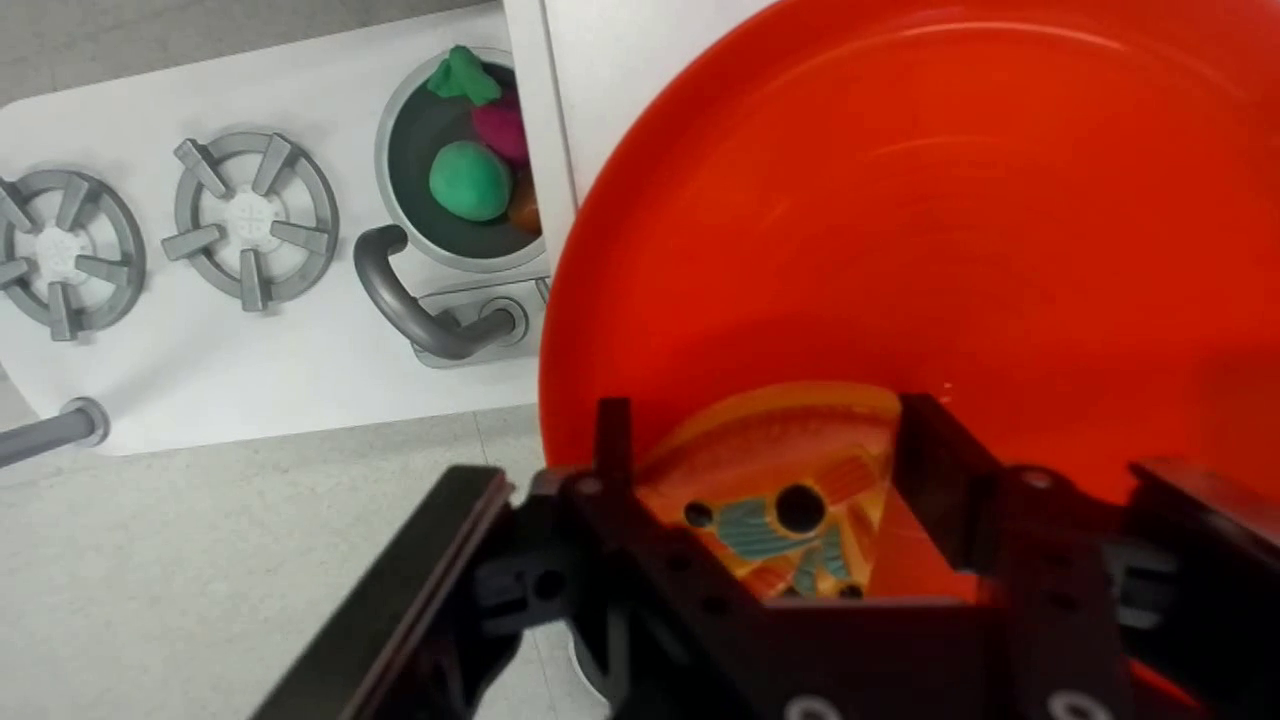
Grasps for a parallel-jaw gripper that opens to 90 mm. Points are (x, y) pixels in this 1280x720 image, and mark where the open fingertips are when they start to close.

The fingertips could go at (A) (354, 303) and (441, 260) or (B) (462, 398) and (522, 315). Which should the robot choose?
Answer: A

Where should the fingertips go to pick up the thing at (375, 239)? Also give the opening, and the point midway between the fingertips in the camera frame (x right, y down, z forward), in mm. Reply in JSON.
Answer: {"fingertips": [[380, 327], [451, 277]], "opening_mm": 56, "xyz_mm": [-135, -35, 446]}

